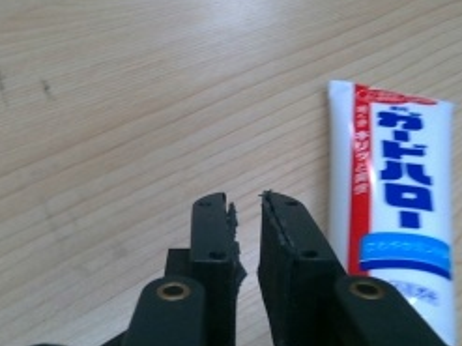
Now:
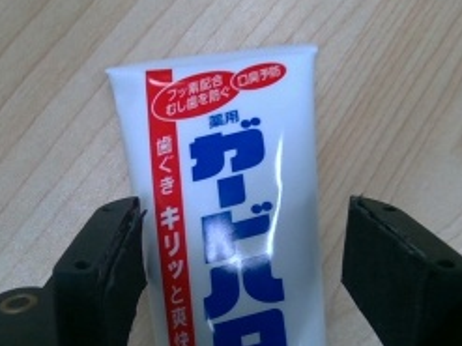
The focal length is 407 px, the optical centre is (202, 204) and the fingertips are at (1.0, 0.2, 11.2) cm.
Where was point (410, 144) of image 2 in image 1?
out of view
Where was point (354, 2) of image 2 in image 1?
out of view
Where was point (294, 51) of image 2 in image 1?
[442, 101]
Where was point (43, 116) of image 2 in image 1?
[276, 96]
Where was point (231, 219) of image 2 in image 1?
[399, 145]
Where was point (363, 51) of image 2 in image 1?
out of view
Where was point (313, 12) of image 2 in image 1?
[451, 96]
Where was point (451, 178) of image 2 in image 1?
out of view
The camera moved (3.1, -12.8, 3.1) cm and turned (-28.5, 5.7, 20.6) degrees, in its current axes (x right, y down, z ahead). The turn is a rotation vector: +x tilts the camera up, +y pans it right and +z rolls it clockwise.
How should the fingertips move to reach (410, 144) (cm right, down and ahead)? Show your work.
Same point in image 1: out of view, so can't triangulate
Estimated depth ≈ 12.9 cm
Right of the camera = (x − centre x) × depth ÷ focal length = (410 − 202) × 12.9 ÷ 407 = 6.6 cm
Down from the camera = (y − centre y) × depth ÷ focal length = (144 − 204) × 12.9 ÷ 407 = -1.9 cm
Offset = (right, down, depth) − fingertips = (6.6, -1.9, 12.9) − (1.0, 0.2, 11.2) = (5.6, -2.1, 1.7) cm
Between the fingers? no
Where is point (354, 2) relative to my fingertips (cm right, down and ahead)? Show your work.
Same point in image 1: out of view, so can't triangulate
Estimated depth ≈ 12.8 cm
Right of the camera = (x − centre x) × depth ÷ focal length = (354 − 202) × 12.8 ÷ 407 = 4.8 cm
Down from the camera = (y − centre y) × depth ÷ focal length = (2 − 204) × 12.8 ÷ 407 = -6.4 cm
Offset = (right, down, depth) − fingertips = (4.8, -6.4, 12.8) − (1.0, 0.2, 11.2) = (3.8, -6.6, 1.6) cm
Between the fingers? no
